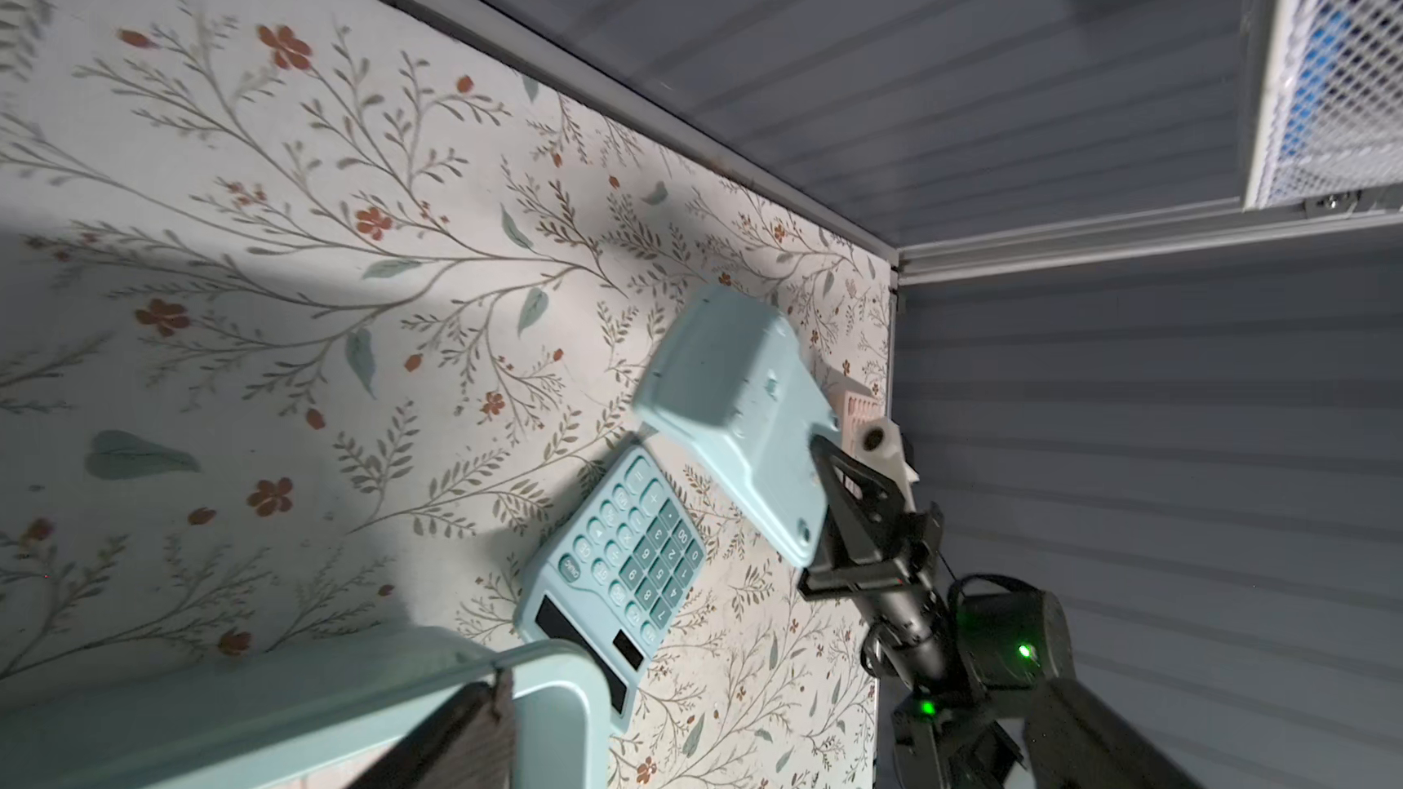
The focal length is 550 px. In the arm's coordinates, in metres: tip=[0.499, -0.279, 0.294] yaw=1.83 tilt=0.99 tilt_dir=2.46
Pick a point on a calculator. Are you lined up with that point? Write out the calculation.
Calculator: pixel (608, 582)
Going straight down, the gripper lands at: (326, 527)
Offset right in the picture ≈ 0.148 m
Offset up in the picture ≈ -0.052 m
Picture right, in the arm's axes = (cos(yaw), sin(yaw)) = (cos(1.83), sin(1.83)) = (-0.256, 0.967)
Picture up, in the arm's axes = (-sin(yaw), cos(yaw)) = (-0.967, -0.256)
Move = offset right × picture right + offset up × picture up = 0.148 × (-0.256, 0.967) + (-0.052) × (-0.967, -0.256) = (0.012, 0.156) m
New position = tip + move = (0.499, -0.279) + (0.012, 0.156) = (0.511, -0.123) m
Distance to move = √(0.012² + 0.156²) = 0.156 m
Lined up (within 0.02 m)? 0.156 ≥ 0.02, so no
